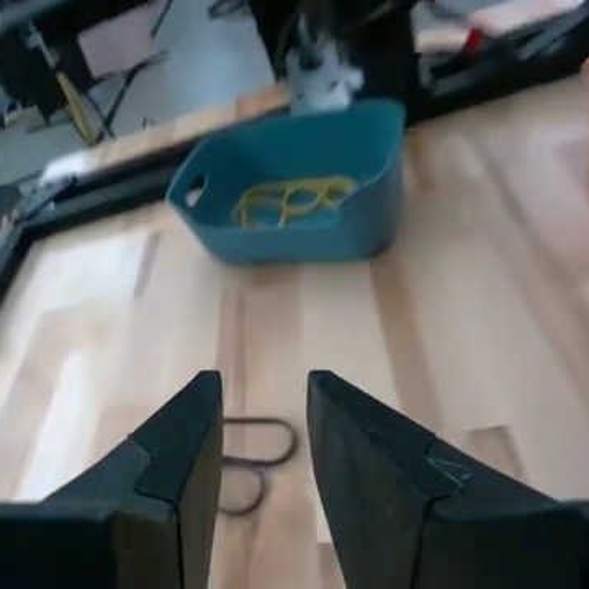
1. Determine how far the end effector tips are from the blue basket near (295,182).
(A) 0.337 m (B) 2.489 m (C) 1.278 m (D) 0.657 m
(A) 0.337 m
